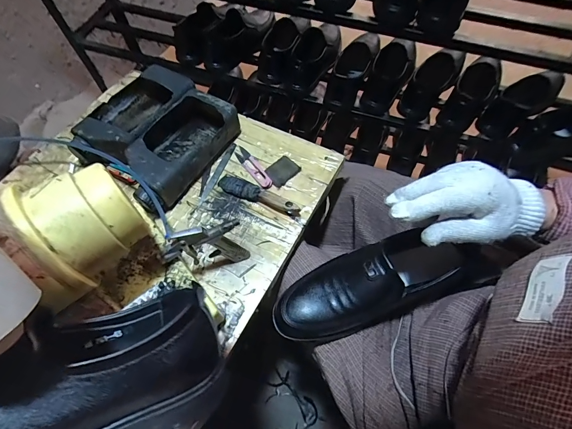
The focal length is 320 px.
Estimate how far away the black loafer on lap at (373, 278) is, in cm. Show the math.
Edges: (272, 321), (479, 245)
True size ≈ 29.1 cm
Size in the image = sqrt((479 - 272)^2 + (321 - 245)^2) = 221 px
Depth = focal length * true size / size in the image = 320 * 29.1 / 221 = 42.1 cm
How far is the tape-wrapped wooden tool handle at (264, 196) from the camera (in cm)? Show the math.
Edges: (219, 179), (299, 212)
True size ≈ 14.1 cm
Size in the image = sqrt((299 - 219)^2 + (212 - 179)^2) = 87 px
Depth = focal length * true size / size in the image = 320 * 14.1 / 87 = 51.9 cm
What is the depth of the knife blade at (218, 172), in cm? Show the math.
Edges: (234, 143), (195, 210)
True size ≈ 13.6 cm
Size in the image = sqrt((234 - 195)^2 + (210 - 143)^2) = 78 px
Depth = focal length * true size / size in the image = 320 * 13.6 / 78 = 55.8 cm
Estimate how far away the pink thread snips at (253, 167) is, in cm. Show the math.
Edges: (237, 146), (271, 185)
True size ≈ 9.1 cm
Size in the image = sqrt((271 - 237)^2 + (185 - 146)^2) = 52 px
Depth = focal length * true size / size in the image = 320 * 9.1 / 52 = 56.0 cm
